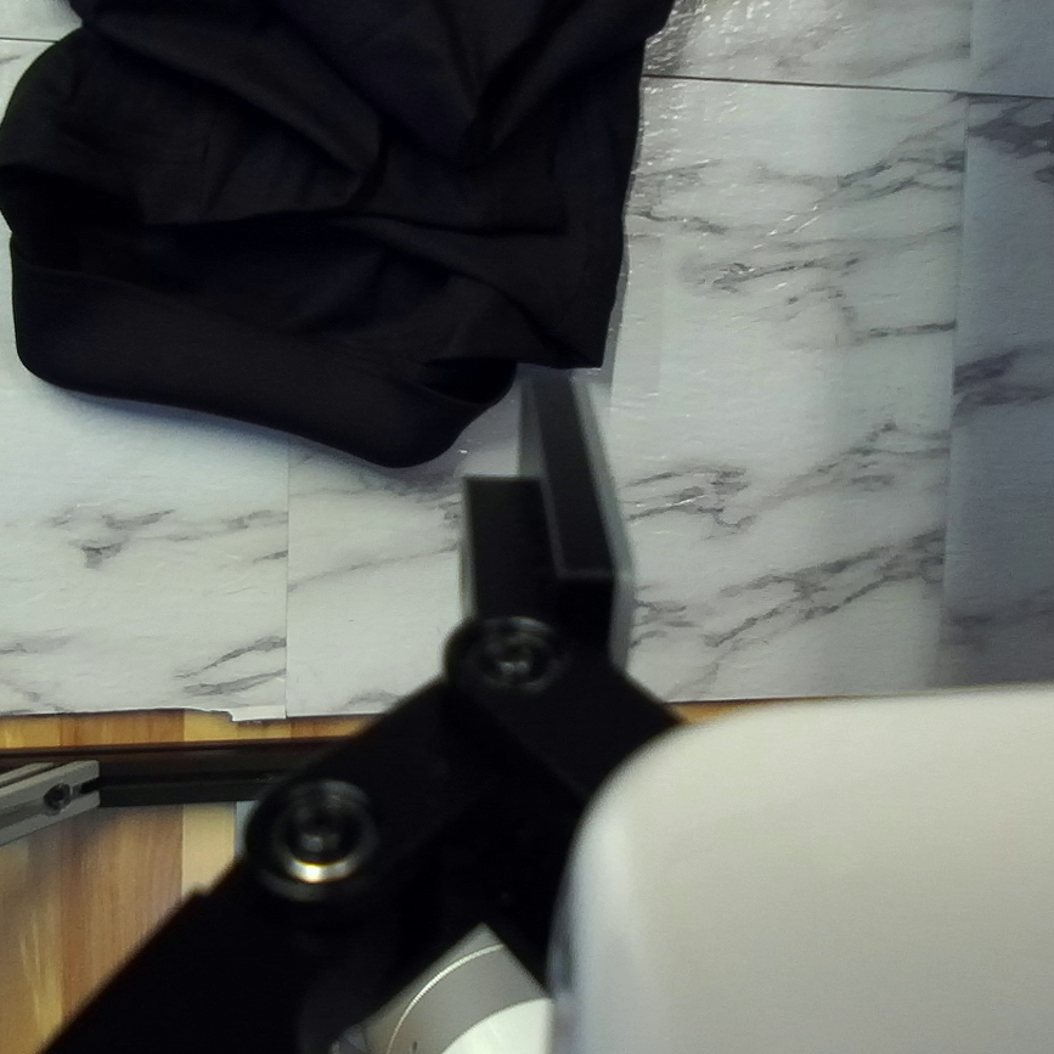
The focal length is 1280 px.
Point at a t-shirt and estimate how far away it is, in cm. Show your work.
Location: (366, 58)
Endpoints: (72, 32), (639, 125)
Span in pixels = √((639 - 72)² + (125 - 32)²) = 575 px
Actual span ≈ 23.2 cm
Depth = focal length · actual span / span in pixels = 1280 · 23.2 / 575 = 51.6 cm
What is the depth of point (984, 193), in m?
0.591
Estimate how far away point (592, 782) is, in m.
0.088
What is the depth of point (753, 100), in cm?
56.5
